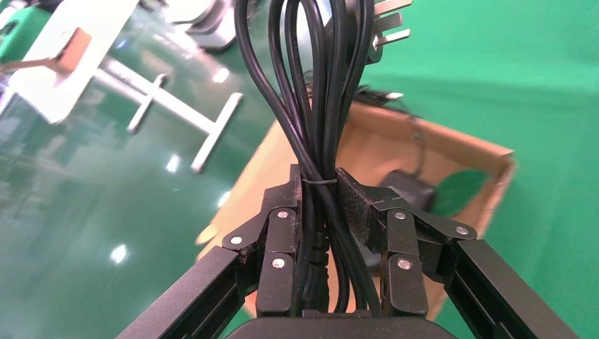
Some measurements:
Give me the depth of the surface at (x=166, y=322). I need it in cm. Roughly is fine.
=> 7 cm
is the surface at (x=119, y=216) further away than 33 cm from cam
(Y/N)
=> Y
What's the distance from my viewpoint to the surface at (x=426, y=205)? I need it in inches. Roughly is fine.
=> 11 in
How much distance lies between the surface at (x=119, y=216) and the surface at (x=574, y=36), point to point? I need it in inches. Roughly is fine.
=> 28 in
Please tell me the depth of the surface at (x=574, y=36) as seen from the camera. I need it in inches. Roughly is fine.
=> 12 in
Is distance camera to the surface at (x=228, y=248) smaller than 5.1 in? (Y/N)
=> Y
